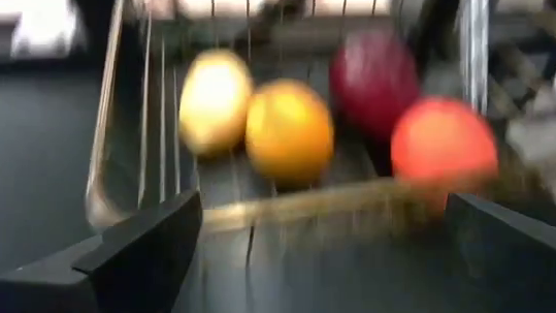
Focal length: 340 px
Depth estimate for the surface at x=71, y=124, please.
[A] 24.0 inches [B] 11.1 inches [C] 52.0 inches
[B]

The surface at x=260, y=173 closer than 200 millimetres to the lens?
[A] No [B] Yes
[A]

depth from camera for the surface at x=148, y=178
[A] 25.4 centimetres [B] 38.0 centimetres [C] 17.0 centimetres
[A]

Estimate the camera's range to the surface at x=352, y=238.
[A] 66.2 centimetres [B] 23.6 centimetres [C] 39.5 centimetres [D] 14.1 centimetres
[B]

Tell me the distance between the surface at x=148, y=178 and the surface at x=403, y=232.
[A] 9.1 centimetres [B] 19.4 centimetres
[B]

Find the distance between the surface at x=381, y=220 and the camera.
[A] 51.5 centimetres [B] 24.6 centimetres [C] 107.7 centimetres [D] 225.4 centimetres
[B]

